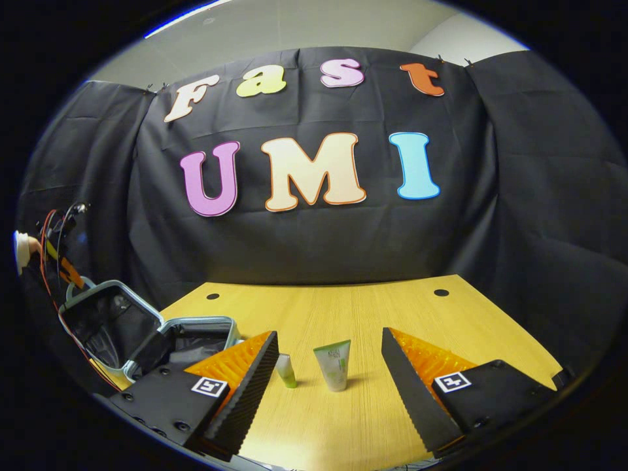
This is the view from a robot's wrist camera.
Input: quick q: the larger pale tube under 6 inches from the cam? Return JSON.
Output: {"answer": false}
Input: Can you tell how far the small green tube at (286, 371) is from the camera? I need it in inches. Return JSON.
Output: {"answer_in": 11.0}
Input: Where in the image can you see the desk? Return JSON.
Output: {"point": [367, 307]}
